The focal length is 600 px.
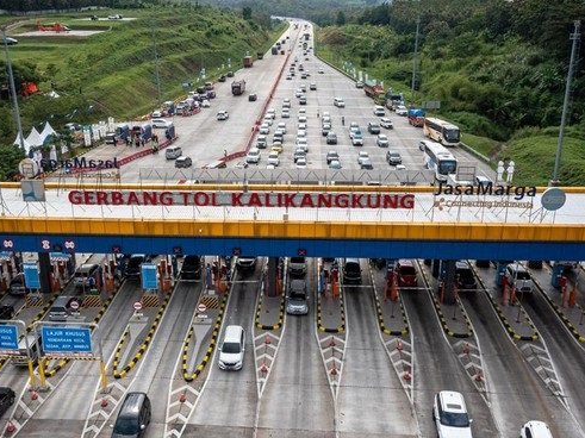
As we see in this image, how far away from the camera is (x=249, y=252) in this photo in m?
39.8

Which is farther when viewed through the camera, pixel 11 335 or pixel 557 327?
pixel 557 327

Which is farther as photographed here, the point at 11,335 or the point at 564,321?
the point at 564,321

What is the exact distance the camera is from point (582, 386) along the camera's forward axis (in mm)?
34521

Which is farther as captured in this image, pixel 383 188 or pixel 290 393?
pixel 383 188

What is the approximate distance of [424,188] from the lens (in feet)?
151

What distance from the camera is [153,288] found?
4316cm

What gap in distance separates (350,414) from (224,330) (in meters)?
11.4

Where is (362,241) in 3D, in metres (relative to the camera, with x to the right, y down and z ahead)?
(4.56, 1.44, 39.11)

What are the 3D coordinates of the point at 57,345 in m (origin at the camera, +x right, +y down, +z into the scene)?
(-12.56, 6.79, 31.42)

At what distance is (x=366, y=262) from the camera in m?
51.0

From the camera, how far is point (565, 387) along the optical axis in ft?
113

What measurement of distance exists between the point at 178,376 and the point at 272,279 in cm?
1156

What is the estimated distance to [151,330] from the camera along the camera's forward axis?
130 feet

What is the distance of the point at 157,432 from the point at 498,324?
23958 millimetres

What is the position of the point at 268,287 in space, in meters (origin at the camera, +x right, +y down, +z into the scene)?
(-1.78, 5.07, 44.15)

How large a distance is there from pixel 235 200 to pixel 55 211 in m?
12.8

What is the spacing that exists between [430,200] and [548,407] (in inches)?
669

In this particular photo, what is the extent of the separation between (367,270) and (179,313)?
16.1 m

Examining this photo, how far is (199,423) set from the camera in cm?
3063

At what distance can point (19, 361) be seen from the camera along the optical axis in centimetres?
3535
